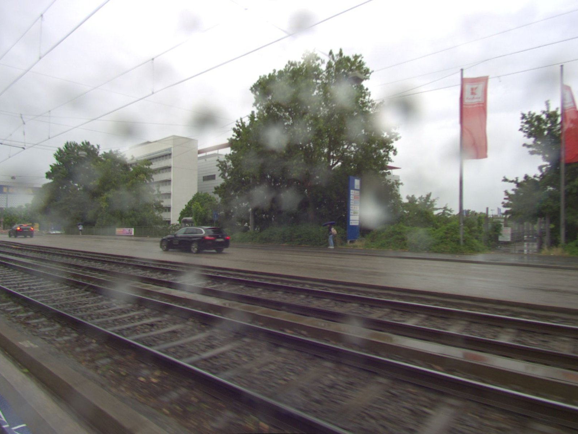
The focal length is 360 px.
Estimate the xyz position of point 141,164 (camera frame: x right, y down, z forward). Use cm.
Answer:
(-2525, -868, 6076)

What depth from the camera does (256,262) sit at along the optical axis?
1628 centimetres

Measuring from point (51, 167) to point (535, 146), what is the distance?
6632 centimetres

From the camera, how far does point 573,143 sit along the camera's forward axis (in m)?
19.9

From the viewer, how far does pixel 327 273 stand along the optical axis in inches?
461

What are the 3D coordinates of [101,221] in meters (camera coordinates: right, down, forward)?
(-31.37, 0.70, 59.04)

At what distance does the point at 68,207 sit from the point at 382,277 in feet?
202

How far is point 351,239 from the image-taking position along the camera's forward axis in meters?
25.2

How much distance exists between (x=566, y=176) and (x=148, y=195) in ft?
176

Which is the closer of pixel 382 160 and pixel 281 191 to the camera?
pixel 382 160

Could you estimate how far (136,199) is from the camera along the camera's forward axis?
5612cm

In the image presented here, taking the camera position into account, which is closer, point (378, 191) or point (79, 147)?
point (378, 191)

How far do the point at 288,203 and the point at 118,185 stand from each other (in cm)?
3814

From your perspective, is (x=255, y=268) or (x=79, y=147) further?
(x=79, y=147)

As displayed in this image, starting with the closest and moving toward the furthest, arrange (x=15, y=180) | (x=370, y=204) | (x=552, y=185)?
(x=552, y=185)
(x=370, y=204)
(x=15, y=180)

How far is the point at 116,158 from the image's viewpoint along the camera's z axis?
58.2 meters

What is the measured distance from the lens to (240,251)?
17431 millimetres

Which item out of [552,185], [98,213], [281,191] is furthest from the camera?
[98,213]

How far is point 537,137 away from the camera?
22.8m

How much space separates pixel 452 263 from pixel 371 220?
12325 millimetres

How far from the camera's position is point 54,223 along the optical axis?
63.8 meters

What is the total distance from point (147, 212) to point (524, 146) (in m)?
50.2

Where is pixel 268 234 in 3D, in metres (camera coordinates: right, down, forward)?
(-1.59, 1.35, 28.45)
